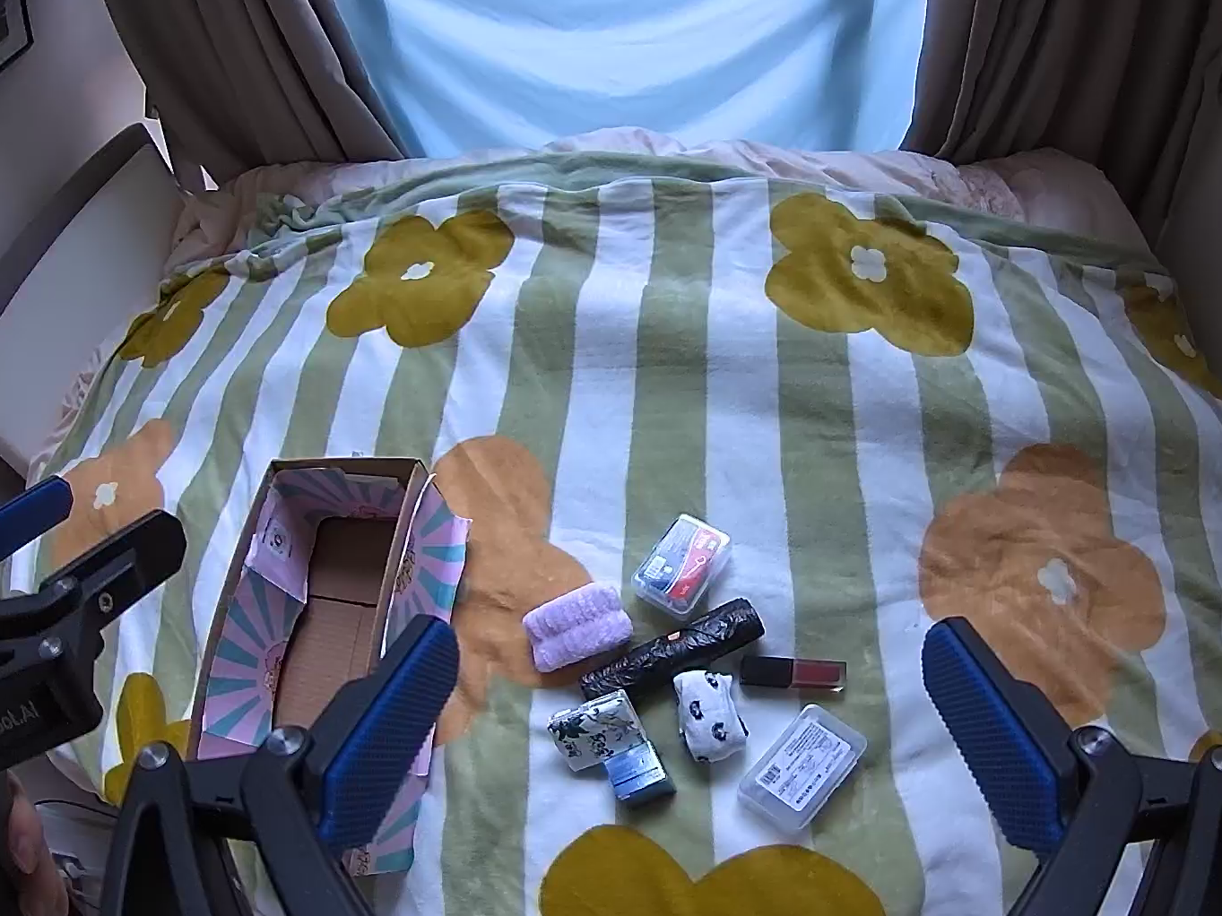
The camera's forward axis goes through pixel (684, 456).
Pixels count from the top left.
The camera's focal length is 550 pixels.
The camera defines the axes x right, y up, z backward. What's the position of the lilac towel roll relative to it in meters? -0.082, -0.121, -0.393
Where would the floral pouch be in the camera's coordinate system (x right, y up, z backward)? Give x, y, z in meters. -0.066, -0.190, -0.359
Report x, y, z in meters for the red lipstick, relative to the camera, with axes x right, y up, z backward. 0.083, -0.159, -0.394
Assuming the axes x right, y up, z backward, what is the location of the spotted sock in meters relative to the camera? 0.016, -0.178, -0.361
